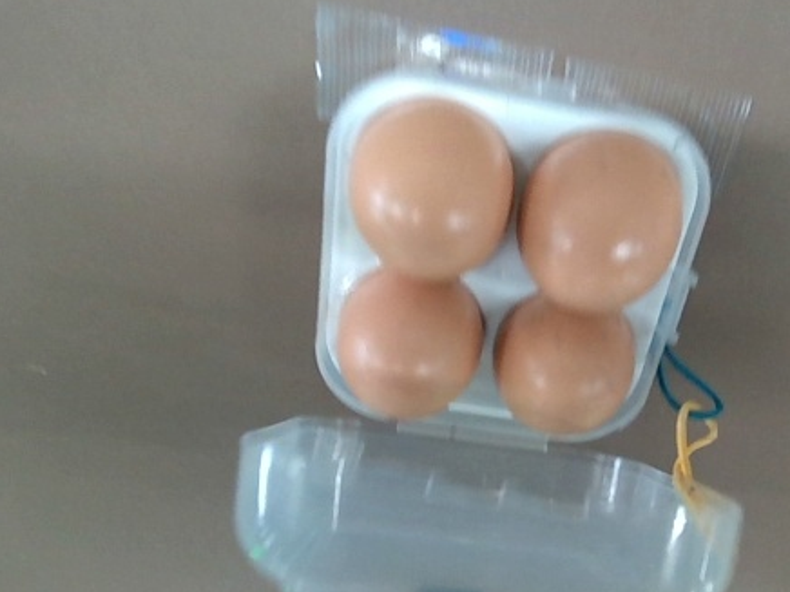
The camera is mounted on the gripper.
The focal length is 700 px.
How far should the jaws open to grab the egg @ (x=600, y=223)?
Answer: Around 4.2 centimeters across.
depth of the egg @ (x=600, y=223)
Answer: Looks like 17.7 centimeters.
